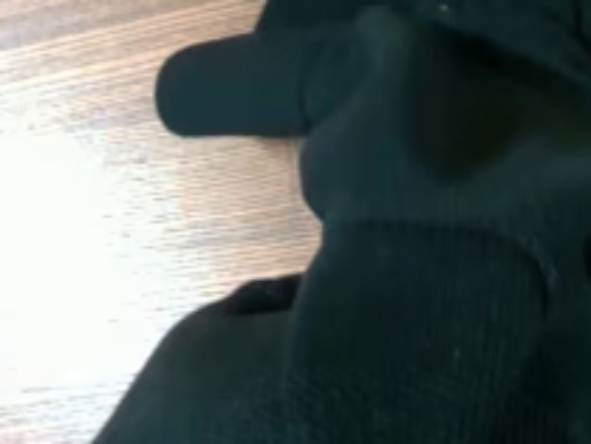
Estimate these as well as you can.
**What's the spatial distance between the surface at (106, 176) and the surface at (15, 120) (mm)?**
46 mm or so.

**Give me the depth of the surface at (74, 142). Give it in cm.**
About 37.3 cm from the camera.

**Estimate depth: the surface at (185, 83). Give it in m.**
The depth is 0.347 m.

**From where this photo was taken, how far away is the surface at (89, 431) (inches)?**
14.4 in from the camera.

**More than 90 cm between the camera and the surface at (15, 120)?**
no

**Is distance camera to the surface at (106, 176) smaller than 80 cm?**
yes

